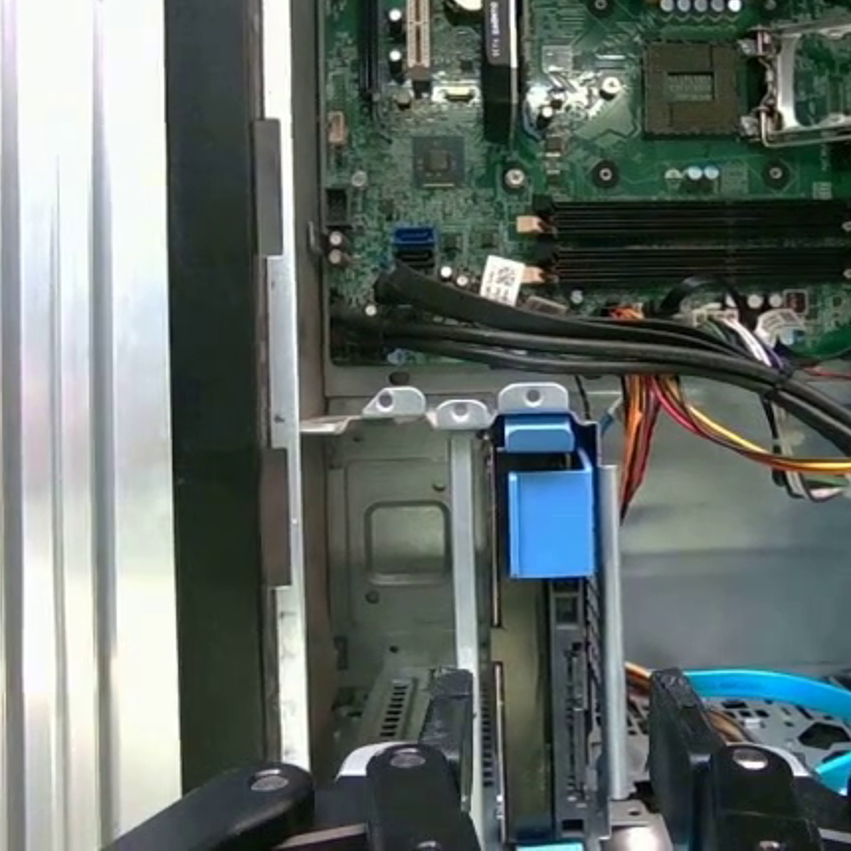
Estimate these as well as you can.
Looking at the blue block at 549,503 and the motherboard, the camera sits closer to the blue block.
The blue block at 549,503 measures 0.021 m across.
